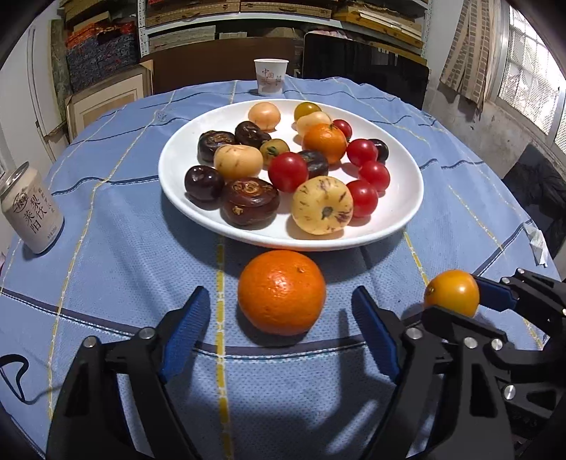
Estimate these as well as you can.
Between the white plate @ (402, 200) and the paper cup @ (270, 70), the more distant from the lens is the paper cup.
From the image, the width of the orange @ (282, 288) is estimated at 4.4 centimeters.
In the real scene, the paper cup @ (270, 70) and the white plate @ (402, 200) are separated by 37.2 centimeters, point to point.
